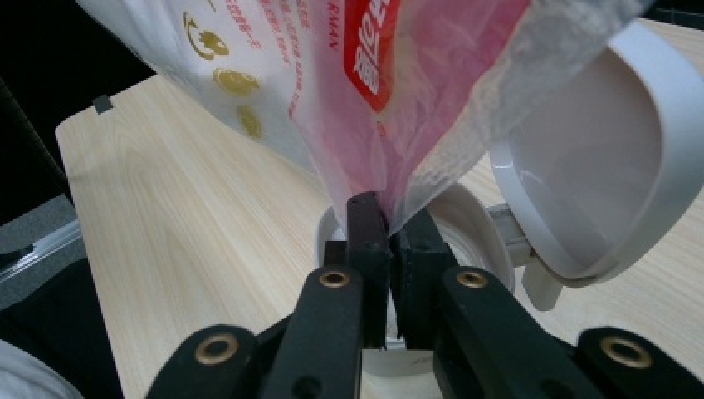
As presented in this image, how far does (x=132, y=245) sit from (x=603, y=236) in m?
0.34

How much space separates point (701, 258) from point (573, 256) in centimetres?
17.8

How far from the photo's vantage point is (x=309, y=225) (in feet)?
0.97

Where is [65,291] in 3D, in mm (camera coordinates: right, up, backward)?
(-311, -101, -389)

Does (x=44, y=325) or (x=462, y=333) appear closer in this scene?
(x=462, y=333)

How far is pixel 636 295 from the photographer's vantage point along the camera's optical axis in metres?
0.22

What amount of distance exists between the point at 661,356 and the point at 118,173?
45.1 centimetres

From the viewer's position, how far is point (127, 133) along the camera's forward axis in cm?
43.5

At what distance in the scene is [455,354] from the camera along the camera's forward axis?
7.0 cm

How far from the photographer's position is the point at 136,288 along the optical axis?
0.28 m

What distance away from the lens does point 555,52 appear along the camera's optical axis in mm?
56

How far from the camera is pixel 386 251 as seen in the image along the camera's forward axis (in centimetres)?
7.9

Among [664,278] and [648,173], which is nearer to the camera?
[648,173]

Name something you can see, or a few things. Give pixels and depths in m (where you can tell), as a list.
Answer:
- film (432, 100)
- lid (616, 167): 0.094 m

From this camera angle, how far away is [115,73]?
0.97 m

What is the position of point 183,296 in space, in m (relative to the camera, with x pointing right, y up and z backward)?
(-0.128, -0.074, -0.273)

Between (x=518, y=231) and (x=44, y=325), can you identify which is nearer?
(x=518, y=231)
